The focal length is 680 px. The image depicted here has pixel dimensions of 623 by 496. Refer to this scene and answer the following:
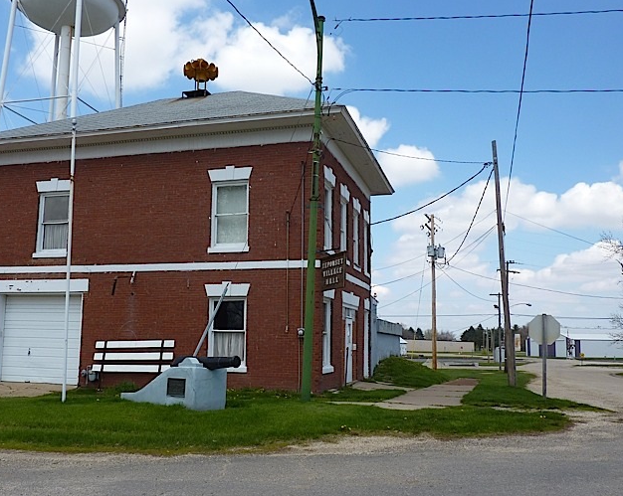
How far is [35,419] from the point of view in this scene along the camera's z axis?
454 inches

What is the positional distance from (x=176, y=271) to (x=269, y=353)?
10.9 ft

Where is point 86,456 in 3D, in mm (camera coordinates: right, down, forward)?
(-3202, 2971, 9573)

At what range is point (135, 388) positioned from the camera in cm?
1714

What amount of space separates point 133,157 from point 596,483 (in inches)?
569

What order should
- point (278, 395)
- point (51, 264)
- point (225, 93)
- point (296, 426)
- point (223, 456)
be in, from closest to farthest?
1. point (223, 456)
2. point (296, 426)
3. point (278, 395)
4. point (51, 264)
5. point (225, 93)

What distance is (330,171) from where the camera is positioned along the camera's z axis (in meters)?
18.4

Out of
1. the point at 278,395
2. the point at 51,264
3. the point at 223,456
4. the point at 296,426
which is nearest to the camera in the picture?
the point at 223,456

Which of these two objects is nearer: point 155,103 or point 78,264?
point 78,264

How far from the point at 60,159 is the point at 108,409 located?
9301mm

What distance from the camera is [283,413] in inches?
483

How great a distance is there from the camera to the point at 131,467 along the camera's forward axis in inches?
343

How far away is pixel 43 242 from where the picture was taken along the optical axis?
19.3 metres

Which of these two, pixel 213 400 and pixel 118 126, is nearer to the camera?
pixel 213 400

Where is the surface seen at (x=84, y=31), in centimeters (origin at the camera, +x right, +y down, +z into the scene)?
(-938, -895, 2827)

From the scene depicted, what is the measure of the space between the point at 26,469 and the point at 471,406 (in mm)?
10210

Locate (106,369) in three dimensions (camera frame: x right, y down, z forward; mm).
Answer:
(-5328, 3166, 17607)

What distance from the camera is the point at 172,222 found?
17945 millimetres

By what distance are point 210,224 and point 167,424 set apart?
24.1ft

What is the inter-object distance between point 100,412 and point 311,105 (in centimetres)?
921

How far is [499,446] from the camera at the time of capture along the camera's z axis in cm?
1046

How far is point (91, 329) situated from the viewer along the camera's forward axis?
18.1 metres

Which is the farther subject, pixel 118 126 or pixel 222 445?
pixel 118 126
